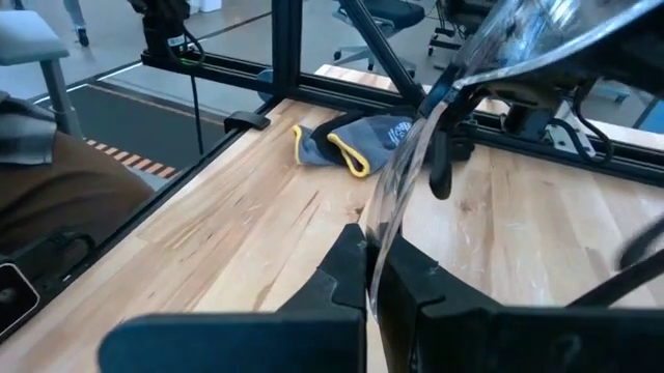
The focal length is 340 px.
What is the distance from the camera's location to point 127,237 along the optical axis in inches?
11.62

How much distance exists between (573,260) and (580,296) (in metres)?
0.046

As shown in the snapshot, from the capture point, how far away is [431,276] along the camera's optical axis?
0.235ft

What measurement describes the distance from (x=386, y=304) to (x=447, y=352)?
31 millimetres

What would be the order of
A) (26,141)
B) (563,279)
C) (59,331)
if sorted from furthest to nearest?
1. (26,141)
2. (563,279)
3. (59,331)

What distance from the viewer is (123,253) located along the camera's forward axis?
282 mm

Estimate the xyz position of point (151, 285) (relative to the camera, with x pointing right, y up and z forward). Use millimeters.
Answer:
(-139, -78, 261)

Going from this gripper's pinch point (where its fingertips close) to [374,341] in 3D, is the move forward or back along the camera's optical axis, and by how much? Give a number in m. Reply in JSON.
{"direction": "forward", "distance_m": 0.132}

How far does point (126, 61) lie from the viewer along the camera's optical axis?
7.978 feet

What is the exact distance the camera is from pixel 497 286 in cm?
28.9

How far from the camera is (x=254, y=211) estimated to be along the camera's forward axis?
33.6 cm

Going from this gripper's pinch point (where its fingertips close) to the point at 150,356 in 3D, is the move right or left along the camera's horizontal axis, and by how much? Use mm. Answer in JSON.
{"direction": "left", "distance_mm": 30}

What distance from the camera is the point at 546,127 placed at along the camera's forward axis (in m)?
0.467

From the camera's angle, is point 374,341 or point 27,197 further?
point 27,197

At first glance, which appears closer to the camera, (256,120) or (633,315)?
(633,315)

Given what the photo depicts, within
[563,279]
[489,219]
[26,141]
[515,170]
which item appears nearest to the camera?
[563,279]

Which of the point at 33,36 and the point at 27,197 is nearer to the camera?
the point at 27,197

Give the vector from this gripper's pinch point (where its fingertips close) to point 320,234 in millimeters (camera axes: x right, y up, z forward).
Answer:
(-20, -28, 210)

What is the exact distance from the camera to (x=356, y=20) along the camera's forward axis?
0.448 m

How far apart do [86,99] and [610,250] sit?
2439 mm

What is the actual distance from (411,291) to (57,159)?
636mm

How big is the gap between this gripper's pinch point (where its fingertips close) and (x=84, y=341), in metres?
0.226

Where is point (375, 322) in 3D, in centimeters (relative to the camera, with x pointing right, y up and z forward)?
(3.4, -10.4, 25.3)

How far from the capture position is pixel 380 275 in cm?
8.4

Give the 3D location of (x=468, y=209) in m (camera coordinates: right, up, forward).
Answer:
(0.151, -0.026, 0.366)

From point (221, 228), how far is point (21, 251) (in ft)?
0.464

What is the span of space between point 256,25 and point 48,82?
3175 millimetres
